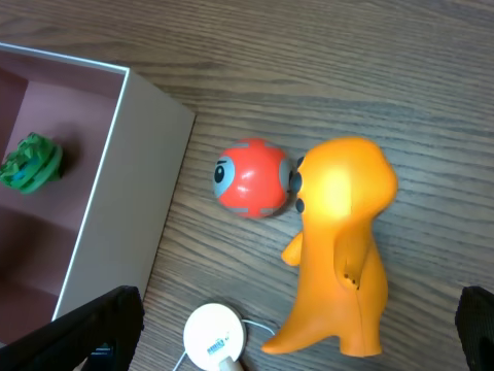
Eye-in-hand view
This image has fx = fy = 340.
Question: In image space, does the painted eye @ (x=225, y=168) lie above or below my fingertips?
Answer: above

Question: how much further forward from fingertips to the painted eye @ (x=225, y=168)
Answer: approximately 140 millimetres

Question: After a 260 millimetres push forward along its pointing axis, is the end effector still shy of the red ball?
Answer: no

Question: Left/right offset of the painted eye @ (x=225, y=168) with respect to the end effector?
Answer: 48 millimetres left

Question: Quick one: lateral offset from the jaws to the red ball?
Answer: 29 millimetres left

